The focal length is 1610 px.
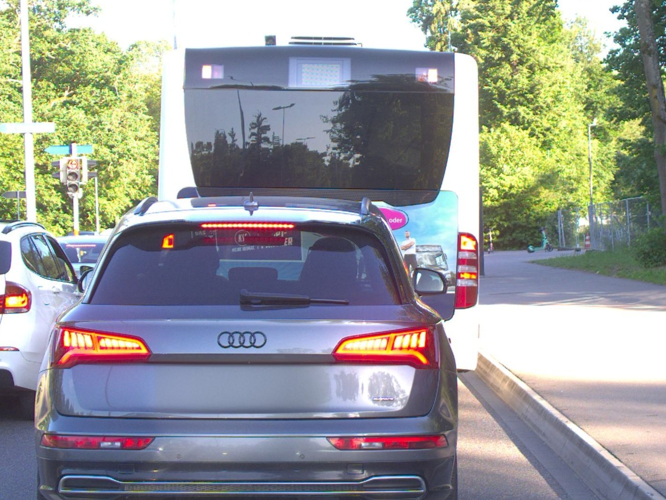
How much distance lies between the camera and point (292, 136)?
12340 millimetres

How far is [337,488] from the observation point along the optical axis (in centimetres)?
649

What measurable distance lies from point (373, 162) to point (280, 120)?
0.78 m

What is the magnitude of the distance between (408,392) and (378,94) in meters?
6.00

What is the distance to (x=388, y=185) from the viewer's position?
12332 mm

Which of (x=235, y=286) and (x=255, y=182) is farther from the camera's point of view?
(x=255, y=182)

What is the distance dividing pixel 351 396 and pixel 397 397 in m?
0.19

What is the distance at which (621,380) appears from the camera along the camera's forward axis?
13638 mm

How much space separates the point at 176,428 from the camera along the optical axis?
6.55 m

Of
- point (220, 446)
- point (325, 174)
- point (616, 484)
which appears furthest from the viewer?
point (325, 174)

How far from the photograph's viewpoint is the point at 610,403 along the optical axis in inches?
476

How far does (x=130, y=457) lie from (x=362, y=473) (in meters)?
0.94

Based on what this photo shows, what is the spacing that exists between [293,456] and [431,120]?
6.16 m

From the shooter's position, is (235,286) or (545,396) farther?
(545,396)

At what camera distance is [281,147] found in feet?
40.5

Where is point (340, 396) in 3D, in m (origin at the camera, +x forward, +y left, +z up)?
(6.62, -0.03, -0.60)

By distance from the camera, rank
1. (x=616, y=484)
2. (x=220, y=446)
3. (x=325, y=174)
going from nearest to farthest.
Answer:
(x=220, y=446) < (x=616, y=484) < (x=325, y=174)

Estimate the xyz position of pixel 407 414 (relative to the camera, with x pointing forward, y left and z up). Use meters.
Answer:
(6.55, -0.30, -0.67)

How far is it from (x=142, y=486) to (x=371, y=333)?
3.64 ft

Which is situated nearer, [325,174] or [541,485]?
[541,485]

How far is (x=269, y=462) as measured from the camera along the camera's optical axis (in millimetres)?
6502

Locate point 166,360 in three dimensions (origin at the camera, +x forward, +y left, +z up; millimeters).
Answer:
(6597, 683, -449)

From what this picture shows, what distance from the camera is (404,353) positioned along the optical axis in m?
6.73
